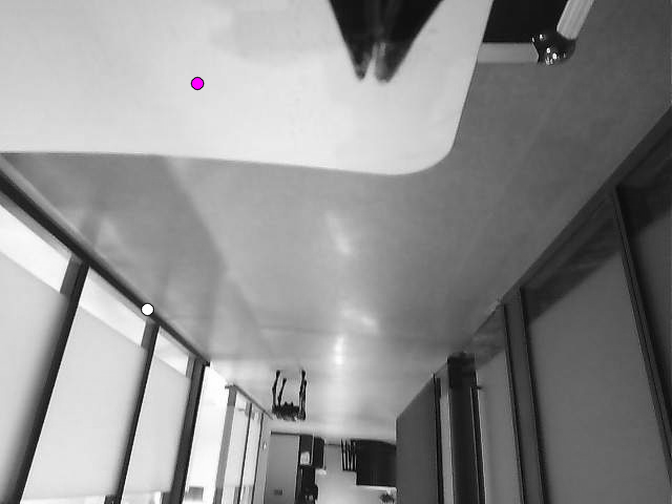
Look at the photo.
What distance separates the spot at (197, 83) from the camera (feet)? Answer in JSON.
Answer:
{"estimate_ft": 1.1}
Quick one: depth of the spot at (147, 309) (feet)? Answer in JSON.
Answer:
{"estimate_ft": 11.0}
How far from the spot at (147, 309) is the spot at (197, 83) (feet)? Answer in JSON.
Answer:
{"estimate_ft": 10.7}
